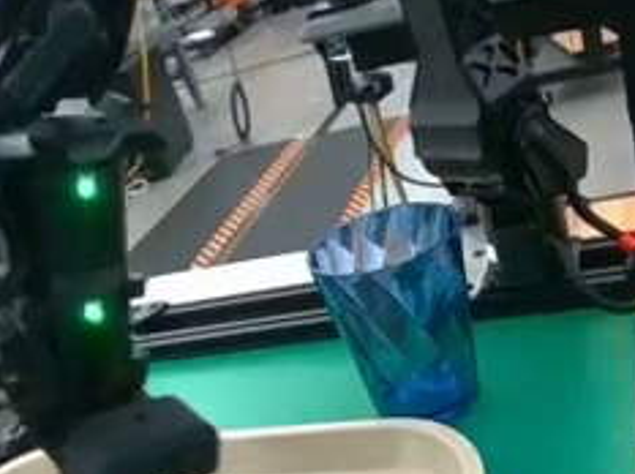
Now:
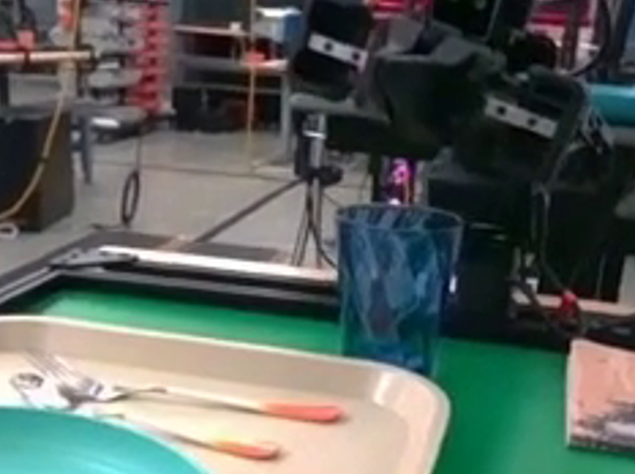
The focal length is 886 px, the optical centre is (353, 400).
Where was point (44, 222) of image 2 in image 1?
[171, 164]
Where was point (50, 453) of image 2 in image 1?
out of view
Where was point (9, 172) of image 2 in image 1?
hidden
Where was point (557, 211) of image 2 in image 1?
[633, 61]
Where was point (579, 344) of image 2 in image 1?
out of view
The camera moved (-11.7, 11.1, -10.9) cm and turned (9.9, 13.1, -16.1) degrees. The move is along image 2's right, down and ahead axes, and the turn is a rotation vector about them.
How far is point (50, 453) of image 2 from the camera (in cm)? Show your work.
In image 1: out of view, so can't triangulate
Depth ≈ 44.6 cm
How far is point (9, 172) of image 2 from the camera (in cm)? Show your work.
In image 1: hidden, so can't triangulate
Depth ≈ 465.0 cm
